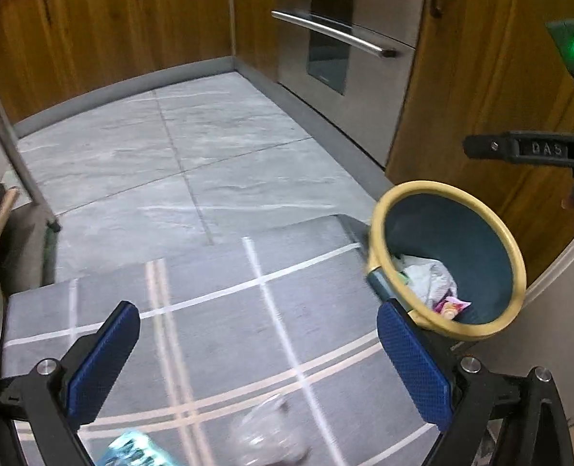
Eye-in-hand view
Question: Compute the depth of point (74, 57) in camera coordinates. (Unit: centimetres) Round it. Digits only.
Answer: 90

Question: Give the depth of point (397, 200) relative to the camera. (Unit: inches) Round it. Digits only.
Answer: 17

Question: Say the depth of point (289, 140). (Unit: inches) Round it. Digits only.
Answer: 38

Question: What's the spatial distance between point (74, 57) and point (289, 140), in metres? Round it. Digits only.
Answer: 1.06

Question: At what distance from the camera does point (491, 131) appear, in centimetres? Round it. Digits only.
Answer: 40

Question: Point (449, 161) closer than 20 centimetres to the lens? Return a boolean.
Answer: False

